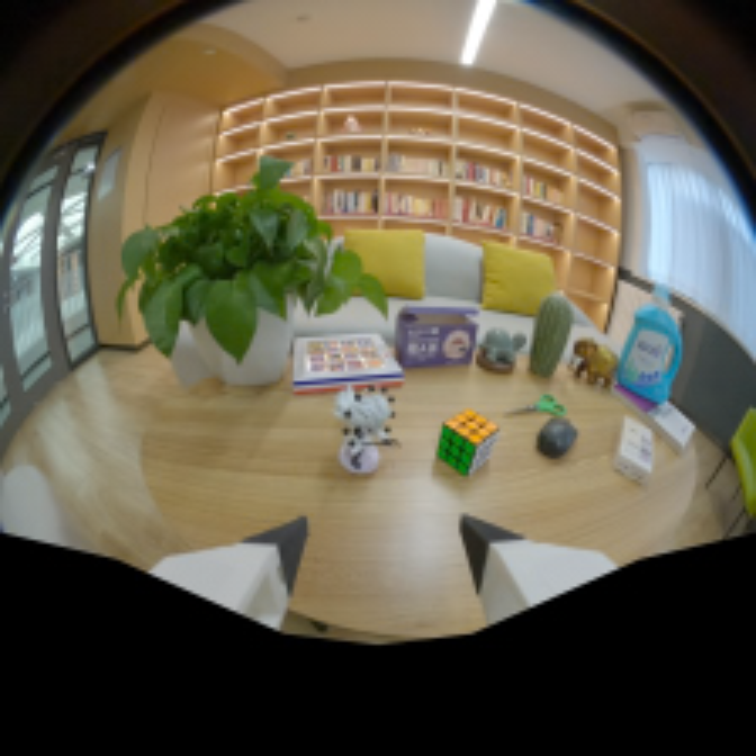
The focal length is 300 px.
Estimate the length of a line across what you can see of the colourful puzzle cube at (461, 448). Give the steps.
Physical size ~ 7.5 cm
Edges: (450, 467), (481, 415)
Size in the image = sqrt((481 - 450)**2 + (467 - 415)**2) = 61 px
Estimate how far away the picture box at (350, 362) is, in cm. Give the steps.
Physical size ~ 18.6 cm
Edges: (295, 362), (396, 362)
Size in the image = 396 - 295 = 101 px
Depth = focal length * physical size / size in the image = 300 * 18.6 / 101 = 55.2 cm
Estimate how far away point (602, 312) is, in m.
2.269
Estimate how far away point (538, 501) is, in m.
0.295
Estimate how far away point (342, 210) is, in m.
2.287
